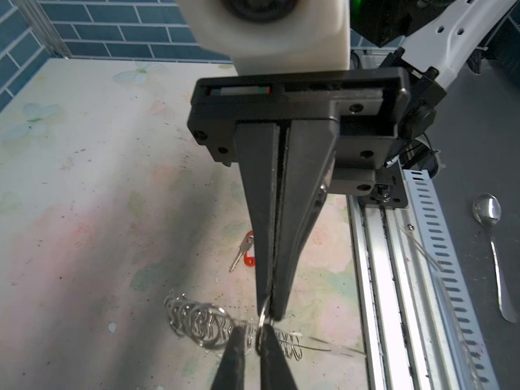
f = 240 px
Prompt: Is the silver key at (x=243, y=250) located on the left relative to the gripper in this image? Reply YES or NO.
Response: YES

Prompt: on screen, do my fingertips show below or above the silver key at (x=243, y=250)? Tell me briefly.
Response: In the photo, the fingertips are below the silver key at (x=243, y=250).

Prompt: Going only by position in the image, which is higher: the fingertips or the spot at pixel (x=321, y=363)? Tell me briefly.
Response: In the image, the fingertips appear higher than the spot at pixel (x=321, y=363).

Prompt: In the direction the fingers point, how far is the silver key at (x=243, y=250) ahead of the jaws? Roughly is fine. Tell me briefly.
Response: Around 199 mm forward.

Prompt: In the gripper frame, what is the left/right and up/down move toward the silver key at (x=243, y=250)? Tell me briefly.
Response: Shift 12 mm left and 128 mm down.

